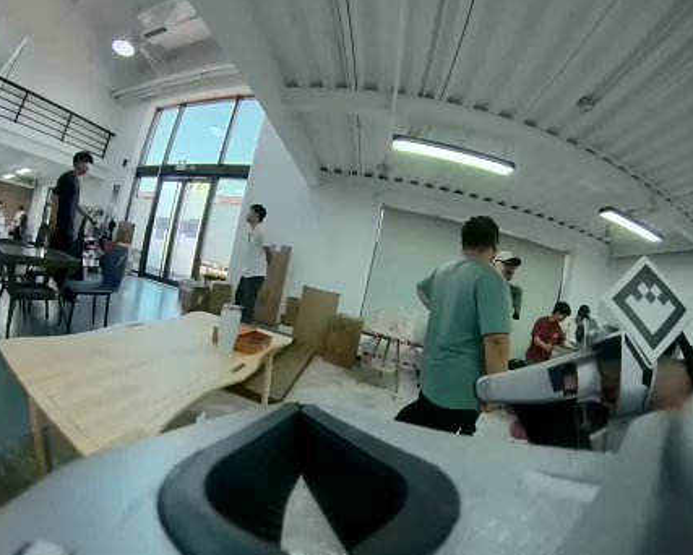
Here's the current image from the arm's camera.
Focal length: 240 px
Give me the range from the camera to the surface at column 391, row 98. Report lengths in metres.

1.67

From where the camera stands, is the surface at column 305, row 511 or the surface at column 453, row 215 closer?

surface at column 305, row 511

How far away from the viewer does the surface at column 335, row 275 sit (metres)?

3.81

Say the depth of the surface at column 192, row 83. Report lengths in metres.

3.93

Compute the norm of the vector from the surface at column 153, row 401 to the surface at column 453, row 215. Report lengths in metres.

4.09

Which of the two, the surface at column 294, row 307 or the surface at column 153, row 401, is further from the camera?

surface at column 294, row 307

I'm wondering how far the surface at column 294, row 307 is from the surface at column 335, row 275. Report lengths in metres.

0.82

